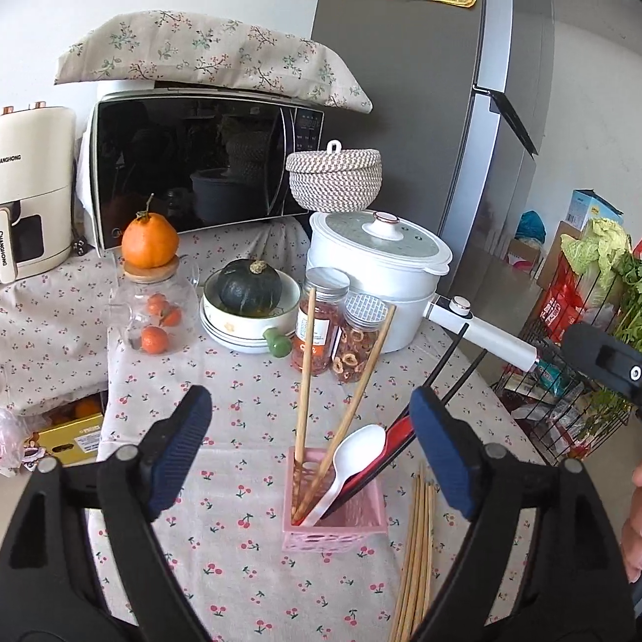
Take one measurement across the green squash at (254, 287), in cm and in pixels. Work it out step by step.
True size ≈ 9.8 cm
Opposite edges: (215, 283), (281, 291)
Size in pixels = √((281 − 215)² + (291 − 283)²) = 66 px
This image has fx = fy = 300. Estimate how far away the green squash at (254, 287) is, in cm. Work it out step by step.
Distance = focal length × true size / size in pixels = 300 × 9.8 / 66 = 44.5 cm
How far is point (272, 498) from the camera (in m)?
0.273
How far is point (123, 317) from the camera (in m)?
0.351
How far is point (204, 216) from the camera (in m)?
0.511
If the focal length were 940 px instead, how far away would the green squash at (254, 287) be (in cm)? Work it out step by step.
Distance = focal length × true size / size in pixels = 940 × 9.8 / 66 = 139.6 cm
